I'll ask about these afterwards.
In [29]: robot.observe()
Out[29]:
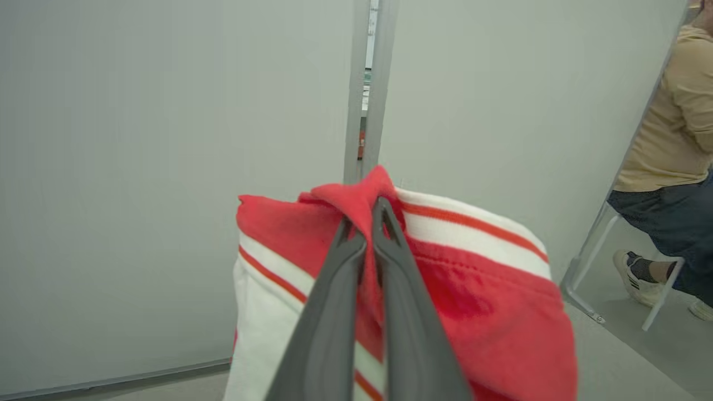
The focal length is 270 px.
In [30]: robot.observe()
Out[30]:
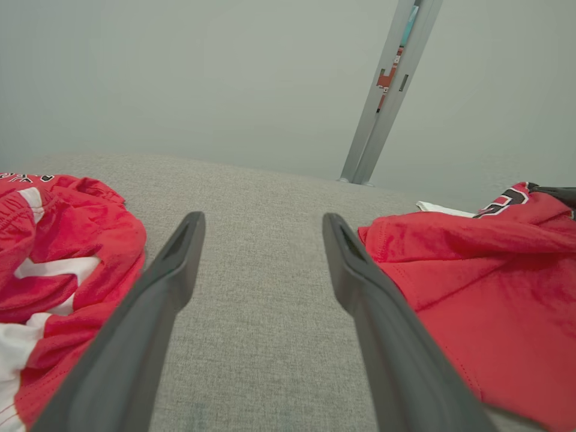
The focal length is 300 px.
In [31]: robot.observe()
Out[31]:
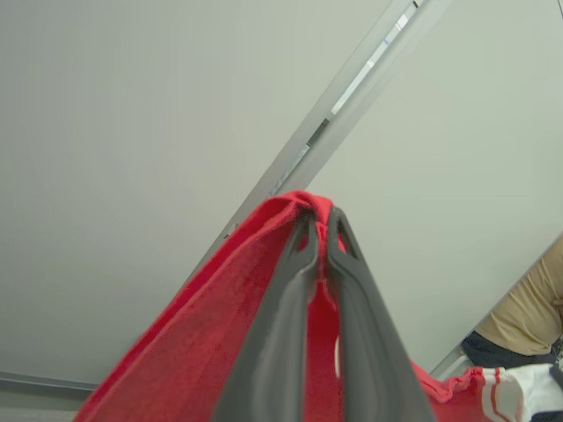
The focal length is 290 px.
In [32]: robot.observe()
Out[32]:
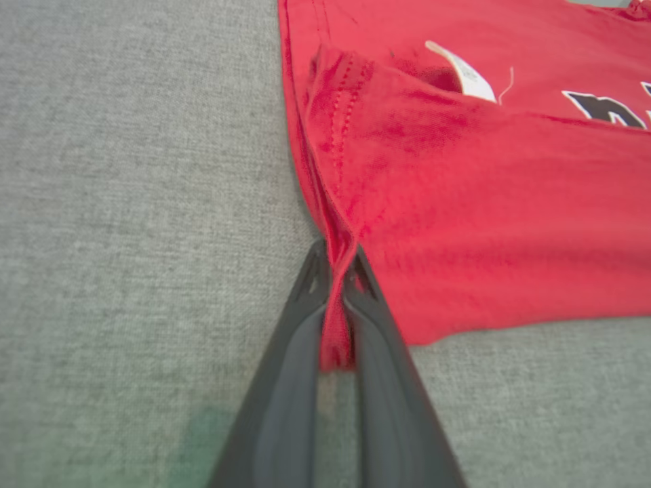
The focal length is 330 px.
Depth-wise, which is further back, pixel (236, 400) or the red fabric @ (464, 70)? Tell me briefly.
The red fabric @ (464, 70) is further.

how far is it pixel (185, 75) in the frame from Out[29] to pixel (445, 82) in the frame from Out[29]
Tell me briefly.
They're about 43.5 cm apart.

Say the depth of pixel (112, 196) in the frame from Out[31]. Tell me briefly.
Roughly 43.4 cm from the viewpoint.

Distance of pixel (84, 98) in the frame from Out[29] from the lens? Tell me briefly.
It's 35.7 cm away.

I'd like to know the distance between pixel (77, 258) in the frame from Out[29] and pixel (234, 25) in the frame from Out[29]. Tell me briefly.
That's roughly 46.2 cm.

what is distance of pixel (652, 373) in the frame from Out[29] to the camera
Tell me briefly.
It's 51.8 cm away.

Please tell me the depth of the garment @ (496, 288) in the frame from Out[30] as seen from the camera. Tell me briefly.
Around 27.9 cm.

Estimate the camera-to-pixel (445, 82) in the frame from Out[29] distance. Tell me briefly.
It's roughly 51.2 cm from the lens.

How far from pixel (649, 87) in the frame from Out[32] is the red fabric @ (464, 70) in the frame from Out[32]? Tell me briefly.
That's roughly 14.1 cm.

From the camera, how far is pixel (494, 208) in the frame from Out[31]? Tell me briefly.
Roughly 75.5 cm from the viewpoint.

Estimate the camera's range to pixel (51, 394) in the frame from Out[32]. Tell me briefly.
Around 7.1 cm.

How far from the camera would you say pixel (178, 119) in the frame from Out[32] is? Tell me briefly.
That's 10.4 cm.

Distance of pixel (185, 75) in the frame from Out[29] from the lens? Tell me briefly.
38.5 cm from the camera.

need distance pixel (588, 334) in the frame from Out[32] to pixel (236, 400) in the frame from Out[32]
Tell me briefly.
Approximately 10.8 cm.

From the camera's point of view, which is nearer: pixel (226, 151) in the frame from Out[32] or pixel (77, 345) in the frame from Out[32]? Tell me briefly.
Pixel (77, 345) in the frame from Out[32], it seems.

